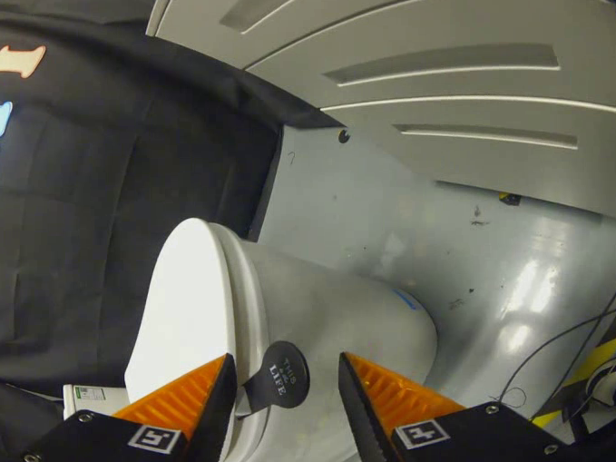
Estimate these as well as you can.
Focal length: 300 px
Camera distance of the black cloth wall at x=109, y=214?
about 902 millimetres
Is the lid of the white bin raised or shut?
The lid of the white bin is shut.
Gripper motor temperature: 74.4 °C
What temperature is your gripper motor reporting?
My gripper motor is reporting 74.4 °C.
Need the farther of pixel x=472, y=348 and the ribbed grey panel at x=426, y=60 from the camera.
pixel x=472, y=348
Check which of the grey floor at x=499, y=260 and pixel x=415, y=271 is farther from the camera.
pixel x=415, y=271
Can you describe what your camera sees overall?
A white lidded bin stands on a shiny grey floor, with a black cloth on one side and a pale grey panel with recessed slots on the other. Your gripper's black and orange fingers are at the bottom of the view, near a dark round tag on the bin. A black cable and something yellow and black are at the right edge.
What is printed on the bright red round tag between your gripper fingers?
The round tag is black, not bright red, and the word "LIFE" can be read on it.
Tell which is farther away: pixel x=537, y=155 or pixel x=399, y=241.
pixel x=399, y=241
